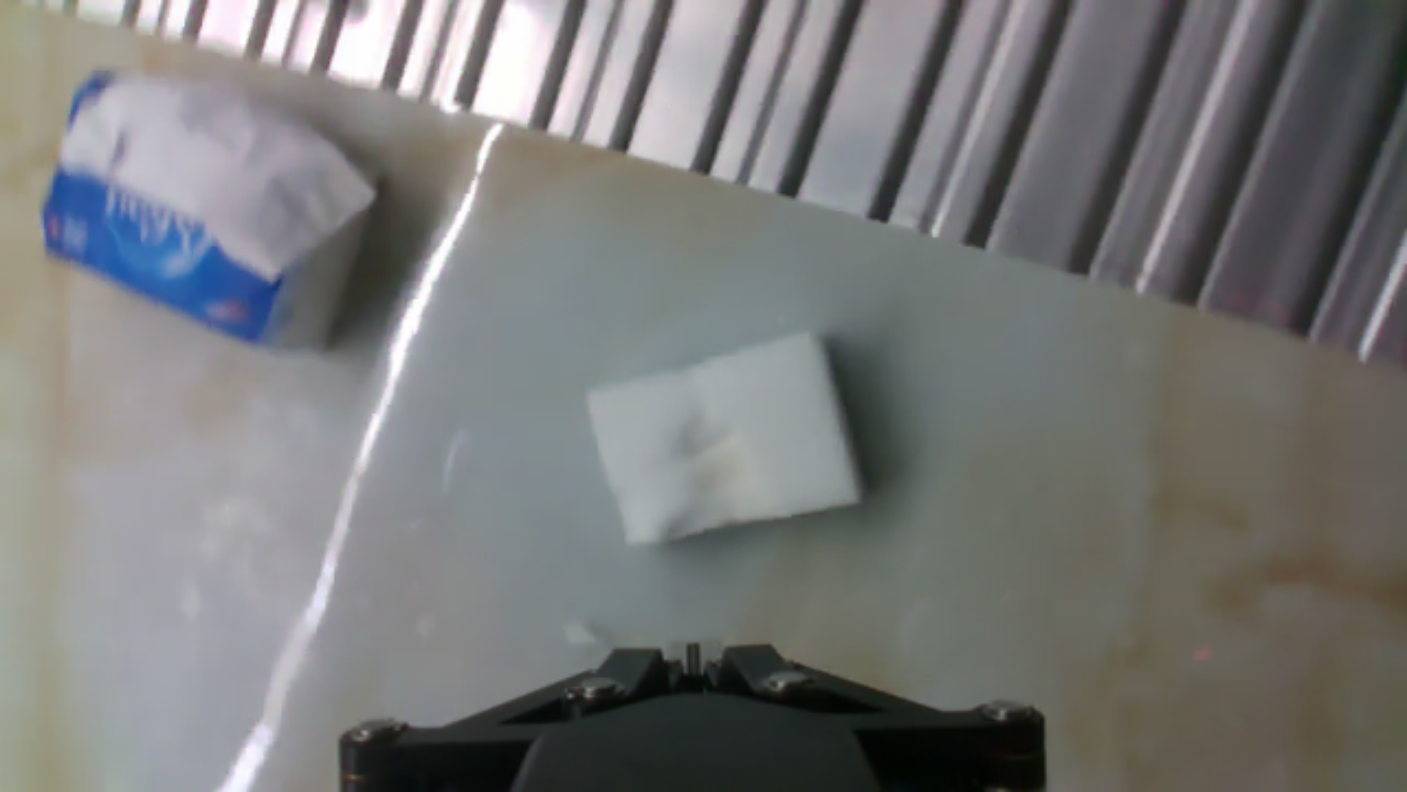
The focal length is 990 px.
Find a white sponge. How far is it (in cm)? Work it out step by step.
Location: (719, 432)
Opposite edges: (607, 473), (841, 415)
Apparent size = √((841 − 607)² + (473 − 415)²) = 241 px
Actual size ≈ 10.0 cm
Depth = focal length × actual size ÷ apparent size = 990 × 10.0 ÷ 241 = 41.1 cm
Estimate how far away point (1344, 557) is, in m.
0.362
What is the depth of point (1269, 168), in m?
0.369
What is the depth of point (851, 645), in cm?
41.0
